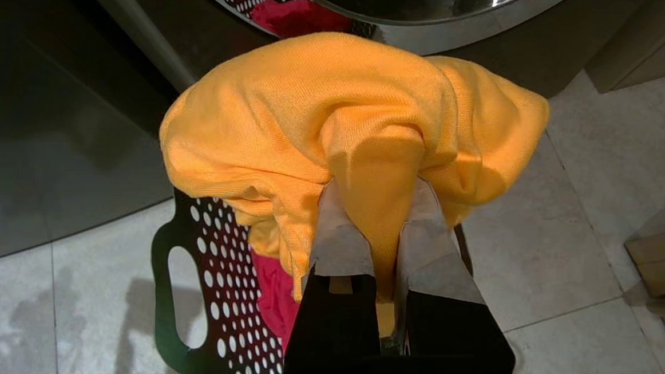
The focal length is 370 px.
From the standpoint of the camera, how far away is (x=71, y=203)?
2.046 feet

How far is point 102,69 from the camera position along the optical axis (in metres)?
0.419

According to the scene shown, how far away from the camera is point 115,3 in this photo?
334mm

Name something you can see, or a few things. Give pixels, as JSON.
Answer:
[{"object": "orange-yellow garment", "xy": [343, 128]}]

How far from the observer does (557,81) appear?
693mm

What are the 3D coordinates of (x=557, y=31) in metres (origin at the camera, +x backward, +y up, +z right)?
(-0.526, 0.228, 0.330)

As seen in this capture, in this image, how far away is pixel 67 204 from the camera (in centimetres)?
62.4

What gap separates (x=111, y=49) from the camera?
405mm

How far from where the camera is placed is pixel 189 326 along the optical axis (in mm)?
646

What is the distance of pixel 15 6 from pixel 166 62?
12.6 cm

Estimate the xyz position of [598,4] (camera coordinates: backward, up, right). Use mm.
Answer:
(-494, 252, 368)

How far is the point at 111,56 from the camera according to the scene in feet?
1.351
